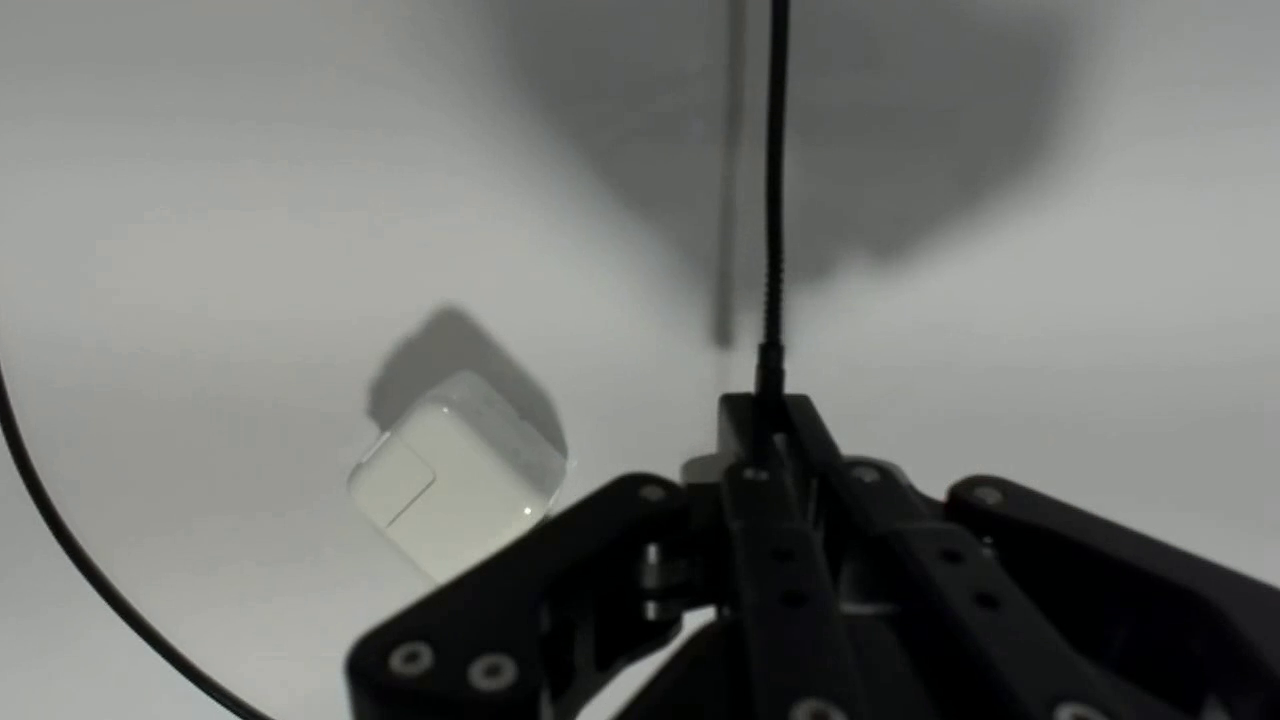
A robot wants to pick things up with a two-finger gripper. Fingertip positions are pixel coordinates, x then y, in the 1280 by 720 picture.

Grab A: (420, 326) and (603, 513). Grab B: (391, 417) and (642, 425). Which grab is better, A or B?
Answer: A

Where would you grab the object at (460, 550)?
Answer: [[434, 341], [515, 555]]

